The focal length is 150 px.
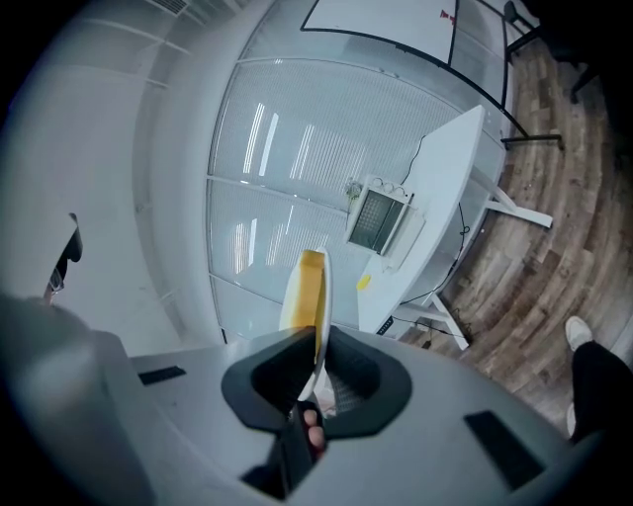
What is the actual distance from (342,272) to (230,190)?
1215 millimetres

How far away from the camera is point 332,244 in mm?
1186

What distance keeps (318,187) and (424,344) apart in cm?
160.7

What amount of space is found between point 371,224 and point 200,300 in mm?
2412

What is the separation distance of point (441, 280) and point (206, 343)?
4003 mm

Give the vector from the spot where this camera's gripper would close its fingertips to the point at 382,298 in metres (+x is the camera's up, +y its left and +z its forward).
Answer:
(-0.179, -0.326, 0.594)

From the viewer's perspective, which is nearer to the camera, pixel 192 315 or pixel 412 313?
pixel 412 313

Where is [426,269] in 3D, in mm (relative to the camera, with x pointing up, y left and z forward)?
(-143, -938, 1130)

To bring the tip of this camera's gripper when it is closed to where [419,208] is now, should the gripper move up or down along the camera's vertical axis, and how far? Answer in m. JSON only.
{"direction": "up", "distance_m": 0.264}

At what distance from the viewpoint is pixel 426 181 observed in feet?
1.928

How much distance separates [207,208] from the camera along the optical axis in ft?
4.032

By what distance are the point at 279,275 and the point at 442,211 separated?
1.306m

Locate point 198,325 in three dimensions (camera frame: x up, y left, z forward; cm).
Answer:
(-132.1, 218.3, 211.6)

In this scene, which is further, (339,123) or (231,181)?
(231,181)

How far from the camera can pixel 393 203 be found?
753 millimetres

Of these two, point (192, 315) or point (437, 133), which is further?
point (192, 315)

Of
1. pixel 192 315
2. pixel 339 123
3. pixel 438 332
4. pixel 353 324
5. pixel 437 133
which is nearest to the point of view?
pixel 437 133

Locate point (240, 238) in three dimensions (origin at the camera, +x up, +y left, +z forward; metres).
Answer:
(0.134, 0.730, 1.304)

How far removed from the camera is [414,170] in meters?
0.757

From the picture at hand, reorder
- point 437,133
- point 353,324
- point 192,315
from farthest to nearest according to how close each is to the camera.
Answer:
point 192,315
point 353,324
point 437,133

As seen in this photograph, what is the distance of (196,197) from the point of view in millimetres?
1201

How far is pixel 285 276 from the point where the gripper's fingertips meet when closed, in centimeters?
132.0

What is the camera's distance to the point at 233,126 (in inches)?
36.08

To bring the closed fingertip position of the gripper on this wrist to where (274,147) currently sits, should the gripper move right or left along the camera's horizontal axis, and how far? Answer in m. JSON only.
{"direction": "left", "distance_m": 0.325}

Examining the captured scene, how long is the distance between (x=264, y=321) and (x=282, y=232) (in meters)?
1.193

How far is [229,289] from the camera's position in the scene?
158.3cm

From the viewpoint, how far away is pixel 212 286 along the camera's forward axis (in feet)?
5.328
